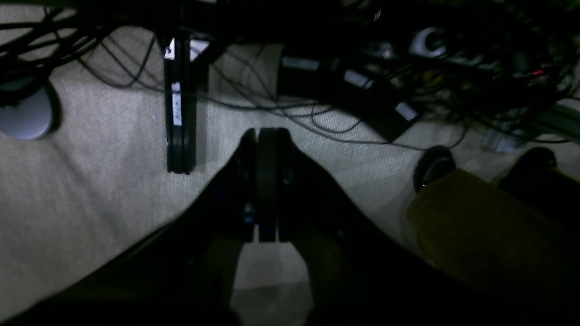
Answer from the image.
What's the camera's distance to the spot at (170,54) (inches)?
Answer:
Around 21.4 inches.
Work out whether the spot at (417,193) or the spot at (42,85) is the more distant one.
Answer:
The spot at (417,193), by depth.
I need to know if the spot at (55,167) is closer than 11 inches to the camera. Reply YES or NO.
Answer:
NO
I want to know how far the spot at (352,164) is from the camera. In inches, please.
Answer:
Somewhere near 27.9 inches.
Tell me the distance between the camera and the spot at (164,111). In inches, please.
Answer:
Looks like 24.1 inches.
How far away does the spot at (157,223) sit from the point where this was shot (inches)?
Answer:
About 28.5 inches from the camera.
